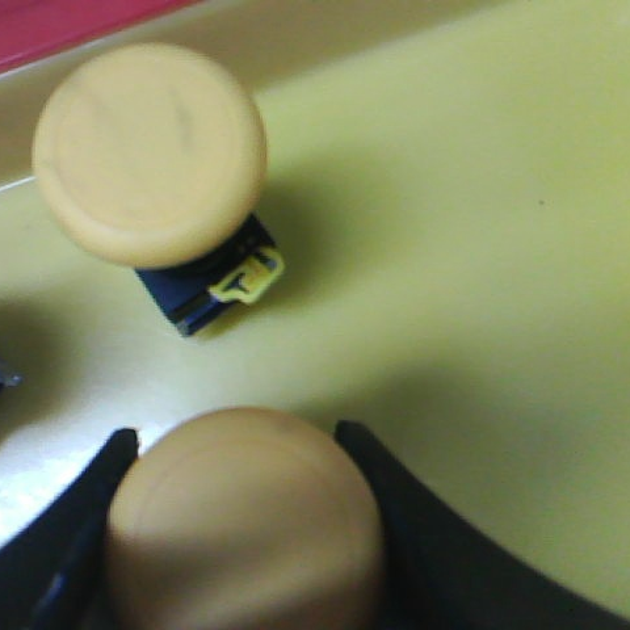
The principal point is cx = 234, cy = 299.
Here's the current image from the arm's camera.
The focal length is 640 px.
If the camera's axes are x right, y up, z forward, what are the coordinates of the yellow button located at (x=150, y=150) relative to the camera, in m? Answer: [-0.013, 0.024, 0.103]
